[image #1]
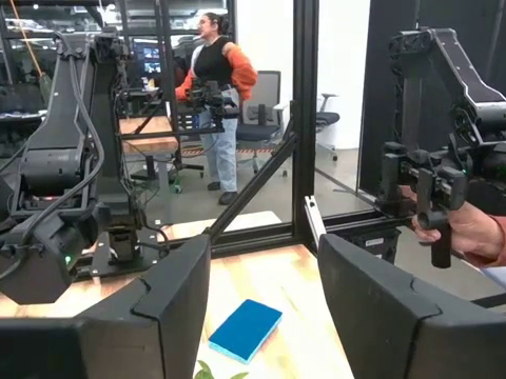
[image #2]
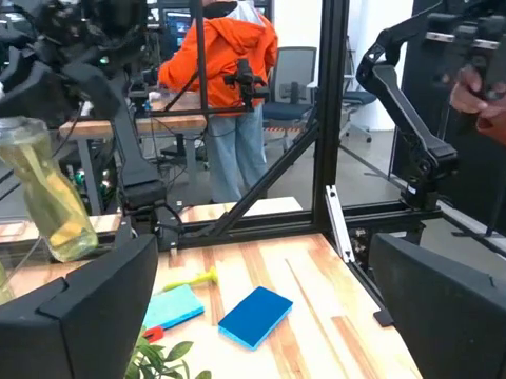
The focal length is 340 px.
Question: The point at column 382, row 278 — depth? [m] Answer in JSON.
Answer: {"answer_m": 0.10}

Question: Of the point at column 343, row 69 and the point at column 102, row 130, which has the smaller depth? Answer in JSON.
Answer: {"answer": "point at column 343, row 69"}

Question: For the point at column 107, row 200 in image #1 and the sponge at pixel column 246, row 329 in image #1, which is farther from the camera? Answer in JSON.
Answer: {"answer": "point at column 107, row 200 in image #1"}

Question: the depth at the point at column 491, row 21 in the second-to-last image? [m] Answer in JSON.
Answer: {"answer_m": 1.96}

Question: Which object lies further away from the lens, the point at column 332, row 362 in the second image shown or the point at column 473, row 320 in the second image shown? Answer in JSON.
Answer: {"answer": "point at column 332, row 362 in the second image shown"}

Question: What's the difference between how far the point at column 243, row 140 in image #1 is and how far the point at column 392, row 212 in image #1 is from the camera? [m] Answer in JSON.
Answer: {"answer_m": 2.63}

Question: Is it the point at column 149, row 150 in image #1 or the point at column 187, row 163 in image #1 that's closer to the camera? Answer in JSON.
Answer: {"answer": "point at column 149, row 150 in image #1"}

